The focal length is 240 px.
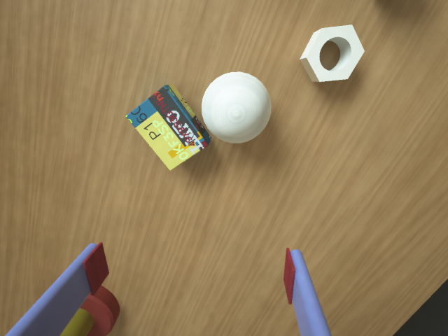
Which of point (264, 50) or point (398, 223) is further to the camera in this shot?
point (398, 223)

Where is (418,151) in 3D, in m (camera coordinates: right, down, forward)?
(0.189, -0.016, 0.231)

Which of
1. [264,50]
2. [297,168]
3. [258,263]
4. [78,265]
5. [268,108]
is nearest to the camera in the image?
[78,265]

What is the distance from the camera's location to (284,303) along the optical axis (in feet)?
1.015

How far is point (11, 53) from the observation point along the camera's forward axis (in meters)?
0.214

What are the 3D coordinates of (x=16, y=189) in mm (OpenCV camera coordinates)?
(-231, 25, 264)

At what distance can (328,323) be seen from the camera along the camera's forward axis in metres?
0.319

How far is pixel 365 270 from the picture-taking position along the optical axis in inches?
11.24

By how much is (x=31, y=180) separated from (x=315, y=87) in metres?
0.309

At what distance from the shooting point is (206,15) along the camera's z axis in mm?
197

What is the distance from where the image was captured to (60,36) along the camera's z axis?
207mm

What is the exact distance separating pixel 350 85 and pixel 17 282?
0.459 meters

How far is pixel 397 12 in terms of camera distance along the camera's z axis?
191 millimetres

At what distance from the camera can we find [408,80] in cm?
20.9

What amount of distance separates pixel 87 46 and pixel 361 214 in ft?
1.039

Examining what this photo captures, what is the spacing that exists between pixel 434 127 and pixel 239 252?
23.4 centimetres

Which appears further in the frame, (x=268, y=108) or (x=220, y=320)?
(x=220, y=320)
